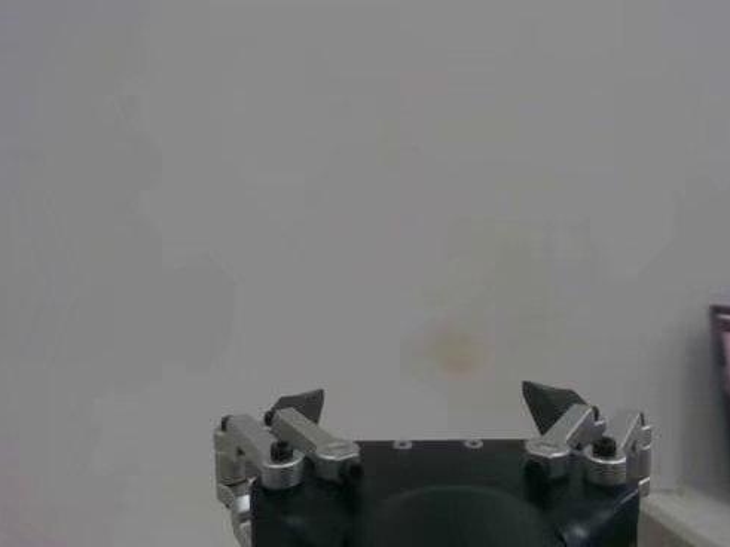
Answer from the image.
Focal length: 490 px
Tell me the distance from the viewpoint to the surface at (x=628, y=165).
67.5 cm
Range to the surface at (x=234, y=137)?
67.2 cm
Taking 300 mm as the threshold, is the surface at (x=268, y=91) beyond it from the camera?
yes
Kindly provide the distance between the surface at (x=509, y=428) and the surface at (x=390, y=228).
31.2 cm
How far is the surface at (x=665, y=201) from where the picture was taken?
67.2 cm
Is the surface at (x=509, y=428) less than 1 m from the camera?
yes
